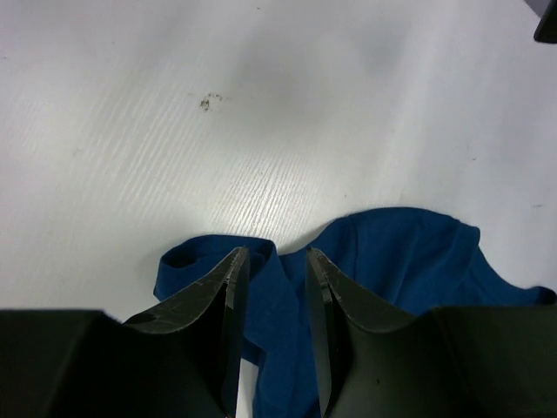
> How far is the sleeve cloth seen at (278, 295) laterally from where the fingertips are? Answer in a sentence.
To line the gripper up with the sleeve cloth seen at (278, 295), it needs to move 0.2 centimeters to the right.
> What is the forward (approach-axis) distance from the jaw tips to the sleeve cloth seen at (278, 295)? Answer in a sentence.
The gripper's remaining advance to be level with the sleeve cloth seen at (278, 295) is 3.4 centimeters.
